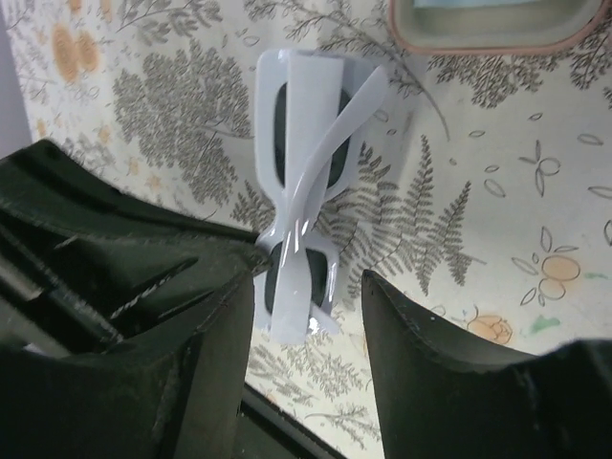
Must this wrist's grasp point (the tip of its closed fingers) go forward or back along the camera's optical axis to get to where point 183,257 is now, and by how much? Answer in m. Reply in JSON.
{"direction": "forward", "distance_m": 0.022}

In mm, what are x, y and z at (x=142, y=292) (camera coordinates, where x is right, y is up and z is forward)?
(-77, -27, 173)

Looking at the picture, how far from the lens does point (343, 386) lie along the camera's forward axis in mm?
248

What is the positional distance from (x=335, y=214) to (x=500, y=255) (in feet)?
0.279

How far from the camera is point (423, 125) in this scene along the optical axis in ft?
0.538

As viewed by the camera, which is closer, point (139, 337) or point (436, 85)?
point (139, 337)

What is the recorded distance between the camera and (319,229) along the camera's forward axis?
218 millimetres

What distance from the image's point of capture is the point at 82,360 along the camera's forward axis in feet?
0.207

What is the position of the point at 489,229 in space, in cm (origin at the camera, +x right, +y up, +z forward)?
(7.7, 0.2, 16.1)

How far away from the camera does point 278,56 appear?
13.5 cm

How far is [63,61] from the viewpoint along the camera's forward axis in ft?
1.088

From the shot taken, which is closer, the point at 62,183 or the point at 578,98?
the point at 578,98

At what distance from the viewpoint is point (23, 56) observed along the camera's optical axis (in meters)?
0.377

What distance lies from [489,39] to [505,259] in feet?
0.289

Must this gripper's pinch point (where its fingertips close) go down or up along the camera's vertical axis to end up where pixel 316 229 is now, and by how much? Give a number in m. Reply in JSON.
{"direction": "up", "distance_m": 0.022}

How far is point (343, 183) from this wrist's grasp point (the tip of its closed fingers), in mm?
49

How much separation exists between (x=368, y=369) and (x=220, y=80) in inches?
7.81

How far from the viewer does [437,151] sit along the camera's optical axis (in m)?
0.164

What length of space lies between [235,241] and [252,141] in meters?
0.075

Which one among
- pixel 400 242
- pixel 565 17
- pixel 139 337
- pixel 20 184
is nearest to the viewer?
pixel 139 337

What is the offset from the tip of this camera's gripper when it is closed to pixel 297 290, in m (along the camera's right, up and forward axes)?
(-0.004, -0.008, 0.030)

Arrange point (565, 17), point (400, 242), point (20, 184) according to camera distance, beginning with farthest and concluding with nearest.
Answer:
point (400, 242)
point (20, 184)
point (565, 17)

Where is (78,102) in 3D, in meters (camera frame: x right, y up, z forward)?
(-0.211, 0.119, 0.339)

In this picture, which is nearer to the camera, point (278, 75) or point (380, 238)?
point (278, 75)

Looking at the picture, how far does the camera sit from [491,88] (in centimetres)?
14.4

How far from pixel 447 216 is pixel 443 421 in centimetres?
12.3

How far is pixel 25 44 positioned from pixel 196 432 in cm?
44.8
